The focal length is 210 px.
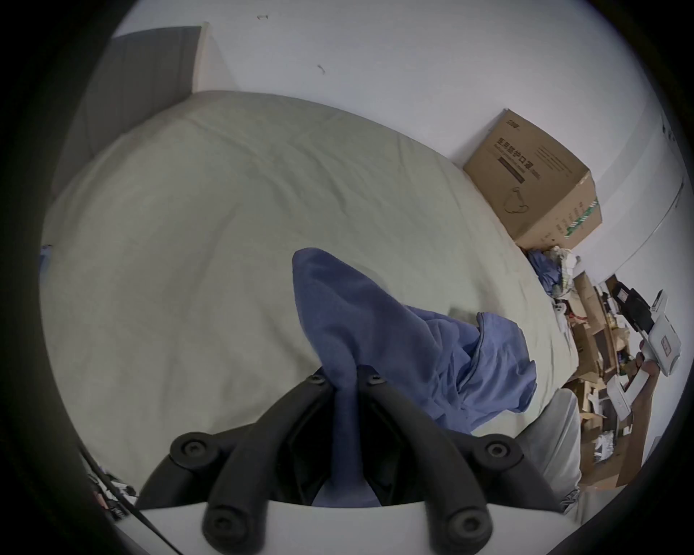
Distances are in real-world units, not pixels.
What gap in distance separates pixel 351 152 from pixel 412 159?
290 mm

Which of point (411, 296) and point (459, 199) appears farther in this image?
point (459, 199)

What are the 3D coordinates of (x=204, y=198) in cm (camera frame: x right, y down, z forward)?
(-20.8, -11.6, 23.6)

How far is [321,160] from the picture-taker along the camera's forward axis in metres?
0.39

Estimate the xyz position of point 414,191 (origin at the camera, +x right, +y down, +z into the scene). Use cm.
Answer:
(16.8, -21.9, 47.1)

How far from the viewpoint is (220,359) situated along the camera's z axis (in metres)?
0.16

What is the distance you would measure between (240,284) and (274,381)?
10.7 centimetres

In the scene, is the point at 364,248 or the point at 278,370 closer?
the point at 278,370

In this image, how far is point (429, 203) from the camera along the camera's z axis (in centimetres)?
46.4

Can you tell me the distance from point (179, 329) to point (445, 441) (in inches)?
8.80

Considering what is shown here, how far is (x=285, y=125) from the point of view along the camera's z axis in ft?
1.45

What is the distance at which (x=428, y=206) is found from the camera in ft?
1.49

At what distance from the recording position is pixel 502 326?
255mm

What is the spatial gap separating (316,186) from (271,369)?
294mm

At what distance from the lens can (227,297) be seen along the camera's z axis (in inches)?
7.46

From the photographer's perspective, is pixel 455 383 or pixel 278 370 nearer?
pixel 278 370

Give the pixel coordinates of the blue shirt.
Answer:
(414, 337)

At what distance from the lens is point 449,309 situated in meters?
0.30
